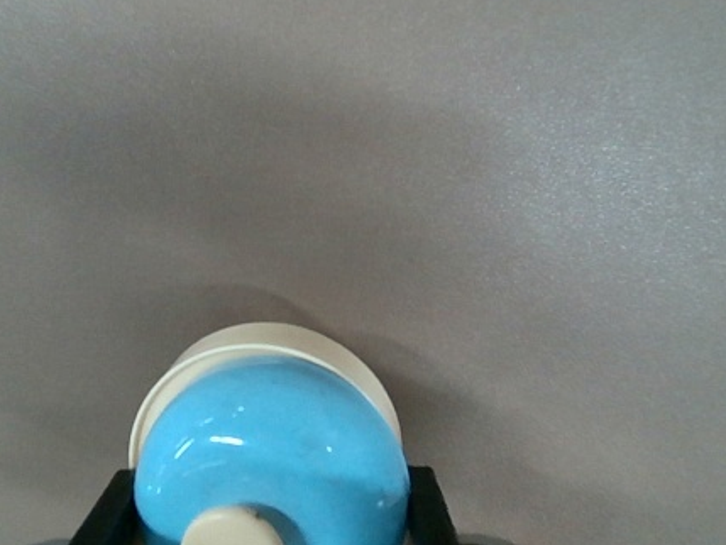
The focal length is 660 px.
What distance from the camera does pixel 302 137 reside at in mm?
171

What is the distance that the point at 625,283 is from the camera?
0.174 meters

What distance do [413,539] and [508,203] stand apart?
3.37 inches

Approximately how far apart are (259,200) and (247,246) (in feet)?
0.042

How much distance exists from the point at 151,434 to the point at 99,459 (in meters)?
0.074

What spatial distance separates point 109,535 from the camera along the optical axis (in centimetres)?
12.4

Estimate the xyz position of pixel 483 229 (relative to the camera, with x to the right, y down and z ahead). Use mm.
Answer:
(31, -11, 173)

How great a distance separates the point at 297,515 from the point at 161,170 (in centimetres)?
10.0

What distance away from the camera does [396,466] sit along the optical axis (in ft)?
0.443

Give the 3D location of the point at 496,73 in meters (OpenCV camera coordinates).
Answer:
(0.033, -0.050, 0.166)

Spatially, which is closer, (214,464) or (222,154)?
(214,464)

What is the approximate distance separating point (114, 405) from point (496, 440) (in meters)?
0.109

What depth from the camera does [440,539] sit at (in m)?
0.125

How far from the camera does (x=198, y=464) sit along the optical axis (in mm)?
122

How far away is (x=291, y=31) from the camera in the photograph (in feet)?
0.546

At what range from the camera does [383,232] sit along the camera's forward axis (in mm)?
175

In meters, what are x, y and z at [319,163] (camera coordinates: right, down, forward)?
(-0.012, -0.029, 0.172)

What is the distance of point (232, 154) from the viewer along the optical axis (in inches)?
6.80

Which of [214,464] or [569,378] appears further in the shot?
[569,378]

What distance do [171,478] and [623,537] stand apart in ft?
0.428
